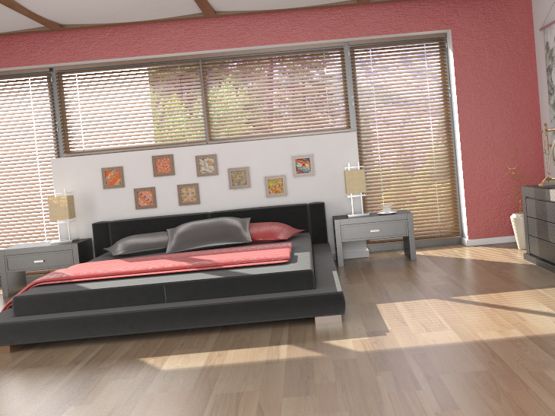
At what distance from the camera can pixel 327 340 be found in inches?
144

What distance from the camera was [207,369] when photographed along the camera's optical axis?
11.1ft

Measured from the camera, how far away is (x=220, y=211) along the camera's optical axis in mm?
6283

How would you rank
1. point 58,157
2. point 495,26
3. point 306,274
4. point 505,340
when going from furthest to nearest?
point 58,157, point 495,26, point 306,274, point 505,340

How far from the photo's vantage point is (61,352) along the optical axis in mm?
4004

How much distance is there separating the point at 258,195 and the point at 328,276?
205 cm

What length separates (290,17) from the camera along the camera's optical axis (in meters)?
6.39

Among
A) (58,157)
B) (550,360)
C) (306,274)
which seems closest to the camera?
(550,360)

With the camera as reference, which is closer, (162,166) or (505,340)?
(505,340)

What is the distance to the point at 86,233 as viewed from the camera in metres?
6.52

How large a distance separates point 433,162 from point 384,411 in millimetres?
4358

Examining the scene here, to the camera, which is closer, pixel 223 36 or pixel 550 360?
pixel 550 360

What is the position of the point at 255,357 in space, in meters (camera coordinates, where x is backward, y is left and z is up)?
(-3.48, 0.11, -0.76)

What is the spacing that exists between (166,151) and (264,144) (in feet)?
3.02

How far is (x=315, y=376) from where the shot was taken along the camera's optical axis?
3095mm

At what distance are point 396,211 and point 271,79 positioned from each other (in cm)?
178

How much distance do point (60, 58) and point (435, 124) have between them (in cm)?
369

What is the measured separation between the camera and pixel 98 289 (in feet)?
13.8

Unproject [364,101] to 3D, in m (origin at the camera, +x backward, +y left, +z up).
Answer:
(-6.59, -0.86, 1.05)

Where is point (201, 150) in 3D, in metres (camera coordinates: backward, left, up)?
(-6.42, 0.72, 0.55)

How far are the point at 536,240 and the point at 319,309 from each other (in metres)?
2.16

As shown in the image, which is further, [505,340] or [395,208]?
[395,208]

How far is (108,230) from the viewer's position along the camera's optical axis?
20.8 feet
